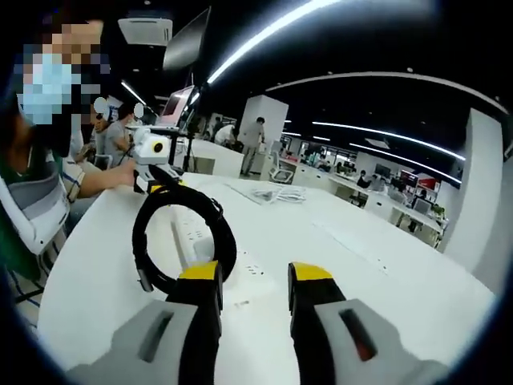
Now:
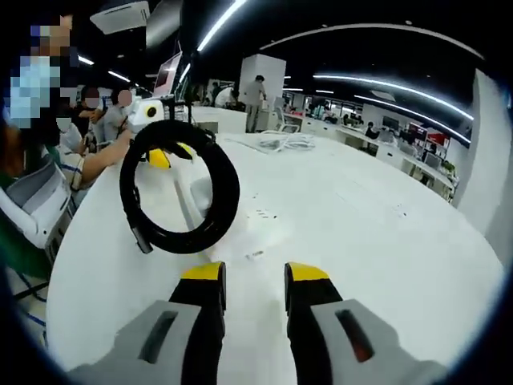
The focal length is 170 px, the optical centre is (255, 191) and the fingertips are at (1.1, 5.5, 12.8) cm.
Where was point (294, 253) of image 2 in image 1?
[279, 303]
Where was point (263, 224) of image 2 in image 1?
[251, 279]
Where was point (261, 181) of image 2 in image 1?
[253, 234]
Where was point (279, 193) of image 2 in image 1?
[268, 249]
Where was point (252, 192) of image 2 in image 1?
[244, 247]
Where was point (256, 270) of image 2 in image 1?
[243, 316]
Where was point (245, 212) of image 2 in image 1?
[237, 268]
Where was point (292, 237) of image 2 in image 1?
[277, 291]
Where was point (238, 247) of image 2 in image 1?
[228, 296]
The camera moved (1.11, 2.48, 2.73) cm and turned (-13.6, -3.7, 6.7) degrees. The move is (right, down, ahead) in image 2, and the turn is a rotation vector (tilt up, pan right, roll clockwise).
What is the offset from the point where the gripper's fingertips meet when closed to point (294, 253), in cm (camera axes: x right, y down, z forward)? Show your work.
Match in image 1: (279, 303)
Lens distortion: too large to triangulate
Depth by eye ≈ 17.5 cm
Right of the camera ≈ 4.3 cm
Down from the camera ≈ 6.8 cm
From the fingertips = (right, down, depth) - fingertips = (4.3, 6.8, 17.5) - (1.1, 5.5, 12.8) = (3.2, 1.3, 4.7) cm
Between the fingers? no
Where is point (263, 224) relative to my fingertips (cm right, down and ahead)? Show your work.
Match in image 1: (251, 279)
Lens distortion: small
Corrected for the turn = (251, 279) rotated by (13.6, 3.7, -6.7) degrees = (269, 232)
Disparity in y = 232 - 224 = 8 px, too small to triangulate
Depth by eye ≈ 21.3 cm
Right of the camera ≈ 1.0 cm
Down from the camera ≈ 4.3 cm
From the fingertips = (right, down, depth) - fingertips = (1.0, 4.3, 21.3) - (1.1, 5.5, 12.8) = (-0.1, -1.2, 8.5) cm
Between the fingers? no
